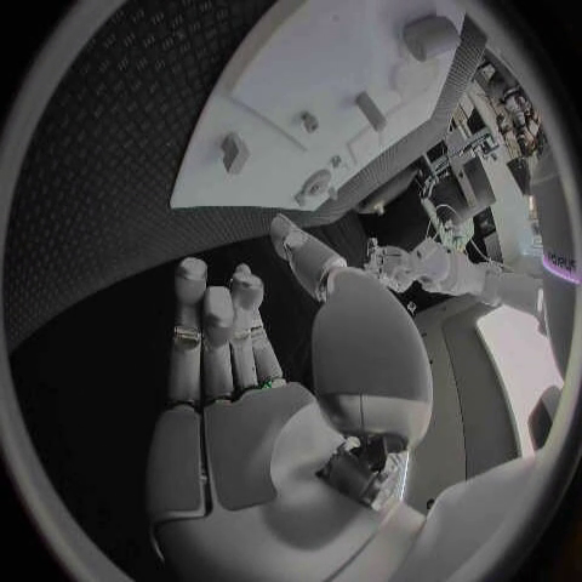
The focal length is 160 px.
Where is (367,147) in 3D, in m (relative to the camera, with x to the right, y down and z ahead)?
(0.158, -0.222, 0.247)

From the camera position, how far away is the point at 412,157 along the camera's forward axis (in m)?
0.456

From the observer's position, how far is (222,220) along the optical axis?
0.235 meters

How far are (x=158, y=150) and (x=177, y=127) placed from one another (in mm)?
22

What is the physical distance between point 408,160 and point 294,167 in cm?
60.5

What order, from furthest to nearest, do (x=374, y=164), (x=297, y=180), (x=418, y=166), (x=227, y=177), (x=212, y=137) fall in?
(x=418, y=166)
(x=374, y=164)
(x=297, y=180)
(x=227, y=177)
(x=212, y=137)

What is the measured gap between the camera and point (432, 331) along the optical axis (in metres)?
2.170

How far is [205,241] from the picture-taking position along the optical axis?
0.828ft

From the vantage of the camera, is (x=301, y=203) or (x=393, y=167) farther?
(x=393, y=167)

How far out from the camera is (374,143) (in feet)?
0.803

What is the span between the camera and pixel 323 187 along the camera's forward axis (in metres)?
0.282

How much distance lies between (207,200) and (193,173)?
0.048 meters

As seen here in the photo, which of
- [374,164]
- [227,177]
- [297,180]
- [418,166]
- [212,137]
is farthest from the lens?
[418,166]

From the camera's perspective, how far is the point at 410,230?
2173mm

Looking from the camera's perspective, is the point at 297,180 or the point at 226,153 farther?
the point at 297,180

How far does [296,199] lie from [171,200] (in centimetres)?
22.7

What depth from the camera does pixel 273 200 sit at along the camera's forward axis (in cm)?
27.4

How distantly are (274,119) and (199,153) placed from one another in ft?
0.227

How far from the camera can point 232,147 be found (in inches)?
4.36

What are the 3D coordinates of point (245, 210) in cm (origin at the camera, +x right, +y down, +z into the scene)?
(-6.7, -10.5, 25.2)

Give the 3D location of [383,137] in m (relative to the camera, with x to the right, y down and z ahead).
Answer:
(0.194, -0.244, 0.236)

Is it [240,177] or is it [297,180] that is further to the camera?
[297,180]

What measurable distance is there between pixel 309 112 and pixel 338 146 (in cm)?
12.5
